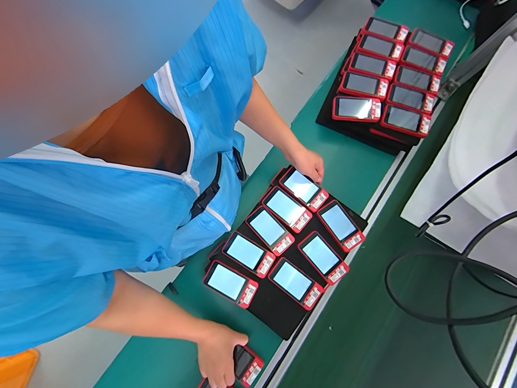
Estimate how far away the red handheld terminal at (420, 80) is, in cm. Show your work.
Endpoints: (396, 72), (439, 86)
True size ≈ 12.6 cm
Size in pixels = sqrt((439 - 396)^2 + (86 - 72)^2) = 45 px
Focal length ≈ 240 px
Distance = focal length * true size / size in pixels = 240 * 12.6 / 45 = 67.2 cm
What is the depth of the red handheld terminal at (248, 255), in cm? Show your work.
Endpoints: (226, 241), (270, 268)
True size ≈ 12.3 cm
Size in pixels = sqrt((270 - 226)^2 + (268 - 241)^2) = 52 px
Distance = focal length * true size / size in pixels = 240 * 12.3 / 52 = 56.8 cm
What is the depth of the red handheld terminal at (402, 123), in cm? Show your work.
Endpoints: (382, 114), (429, 128)
True size ≈ 13.1 cm
Size in pixels = sqrt((429 - 382)^2 + (128 - 114)^2) = 49 px
Distance = focal length * true size / size in pixels = 240 * 13.1 / 49 = 64.2 cm
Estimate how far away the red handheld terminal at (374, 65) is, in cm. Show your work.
Endpoints: (349, 60), (395, 70)
True size ≈ 12.9 cm
Size in pixels = sqrt((395 - 349)^2 + (70 - 60)^2) = 47 px
Distance = focal length * true size / size in pixels = 240 * 12.9 / 47 = 65.9 cm
